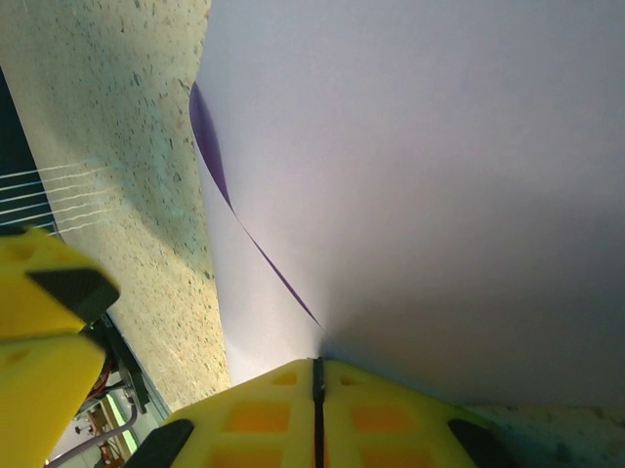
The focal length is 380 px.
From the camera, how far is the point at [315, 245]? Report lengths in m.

0.08 m.

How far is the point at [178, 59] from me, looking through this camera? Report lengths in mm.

106 mm.

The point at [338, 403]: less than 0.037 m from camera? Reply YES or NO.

NO.

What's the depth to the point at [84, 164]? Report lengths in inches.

10 in.

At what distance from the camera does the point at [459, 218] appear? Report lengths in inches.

2 in.

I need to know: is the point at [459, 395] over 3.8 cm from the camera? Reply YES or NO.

YES.

